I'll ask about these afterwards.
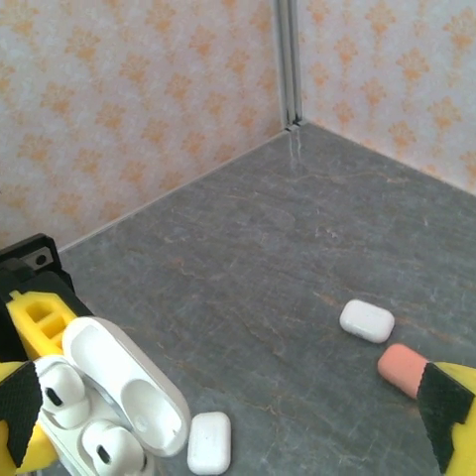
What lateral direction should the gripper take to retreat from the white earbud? Right.
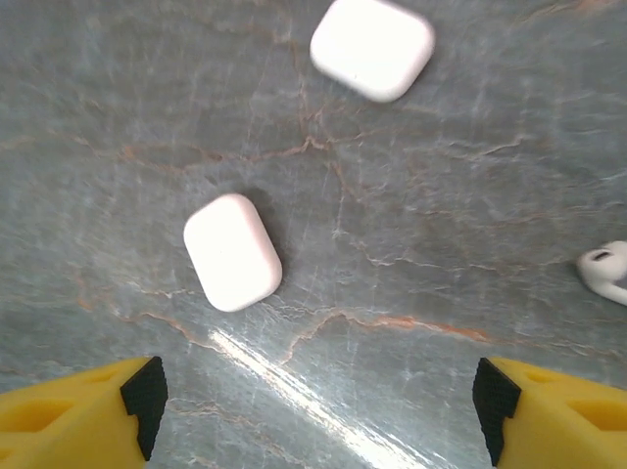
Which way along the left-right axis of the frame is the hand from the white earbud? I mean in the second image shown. Left.
